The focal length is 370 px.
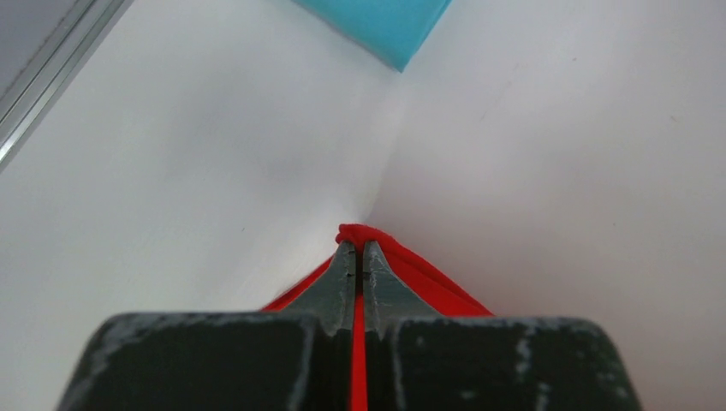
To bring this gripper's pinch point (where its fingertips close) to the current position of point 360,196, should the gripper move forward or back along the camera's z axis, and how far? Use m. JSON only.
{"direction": "forward", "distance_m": 0.154}

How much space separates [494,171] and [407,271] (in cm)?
11.5

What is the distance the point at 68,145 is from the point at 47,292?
11.4cm

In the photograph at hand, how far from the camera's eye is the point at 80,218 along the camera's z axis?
0.28 m

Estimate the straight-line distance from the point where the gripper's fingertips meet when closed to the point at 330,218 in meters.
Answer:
0.15

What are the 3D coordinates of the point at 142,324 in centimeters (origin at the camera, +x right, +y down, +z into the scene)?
(-2.1, 1.1, 3.4)

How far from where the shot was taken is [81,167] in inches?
11.28

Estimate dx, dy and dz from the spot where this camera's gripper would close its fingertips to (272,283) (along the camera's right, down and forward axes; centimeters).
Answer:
(-7.2, 4.3, 14.2)

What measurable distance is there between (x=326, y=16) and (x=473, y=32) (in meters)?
0.13

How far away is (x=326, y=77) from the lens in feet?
1.01

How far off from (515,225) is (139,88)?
0.33 meters

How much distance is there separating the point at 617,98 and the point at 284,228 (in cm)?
31.7

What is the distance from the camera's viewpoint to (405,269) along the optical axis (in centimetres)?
28.9

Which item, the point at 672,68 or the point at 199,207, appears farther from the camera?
the point at 672,68

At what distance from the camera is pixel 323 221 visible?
0.981ft

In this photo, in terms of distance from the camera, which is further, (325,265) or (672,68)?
(672,68)

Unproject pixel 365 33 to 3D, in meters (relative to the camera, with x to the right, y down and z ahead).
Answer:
(0.000, -0.137, 0.293)

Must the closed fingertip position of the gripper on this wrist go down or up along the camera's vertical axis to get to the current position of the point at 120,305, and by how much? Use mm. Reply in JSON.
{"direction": "down", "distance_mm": 57}

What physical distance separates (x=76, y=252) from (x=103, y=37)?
0.570 ft

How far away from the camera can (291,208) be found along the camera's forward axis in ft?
0.98

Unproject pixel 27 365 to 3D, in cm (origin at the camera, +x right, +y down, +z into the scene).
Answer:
(-25.1, 11.9, 27.2)

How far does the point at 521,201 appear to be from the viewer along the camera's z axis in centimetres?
31.5

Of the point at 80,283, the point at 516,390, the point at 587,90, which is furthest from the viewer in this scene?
the point at 587,90

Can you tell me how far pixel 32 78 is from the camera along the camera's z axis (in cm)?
29.0

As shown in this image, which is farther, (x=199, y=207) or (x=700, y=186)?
(x=700, y=186)

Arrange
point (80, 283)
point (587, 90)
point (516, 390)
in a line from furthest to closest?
1. point (587, 90)
2. point (80, 283)
3. point (516, 390)

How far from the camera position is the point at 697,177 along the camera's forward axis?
0.33m
